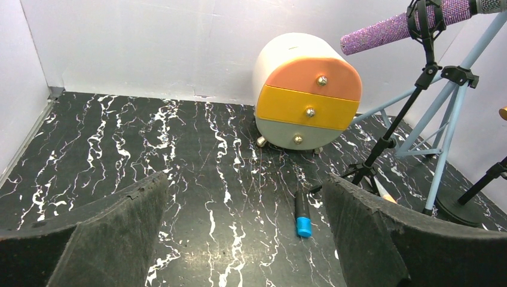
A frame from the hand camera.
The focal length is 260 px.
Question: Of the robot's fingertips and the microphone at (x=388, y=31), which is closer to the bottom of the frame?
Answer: The robot's fingertips

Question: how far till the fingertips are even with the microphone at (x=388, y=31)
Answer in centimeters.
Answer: Roughly 32.5 centimeters

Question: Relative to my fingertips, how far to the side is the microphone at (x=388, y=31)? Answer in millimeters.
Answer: Right by 228 millimeters

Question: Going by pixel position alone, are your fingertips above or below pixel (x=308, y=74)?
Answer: Below

